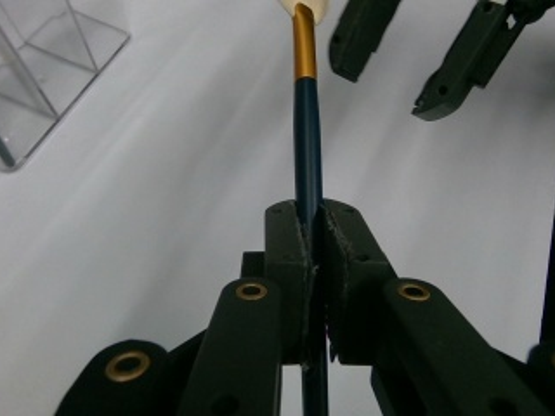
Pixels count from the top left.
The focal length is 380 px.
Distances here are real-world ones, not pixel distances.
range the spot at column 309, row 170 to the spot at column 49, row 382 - 165mm
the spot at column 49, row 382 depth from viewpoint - 172mm
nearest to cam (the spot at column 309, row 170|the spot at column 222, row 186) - The spot at column 309, row 170
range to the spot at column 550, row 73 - 297mm
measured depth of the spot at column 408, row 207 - 232mm
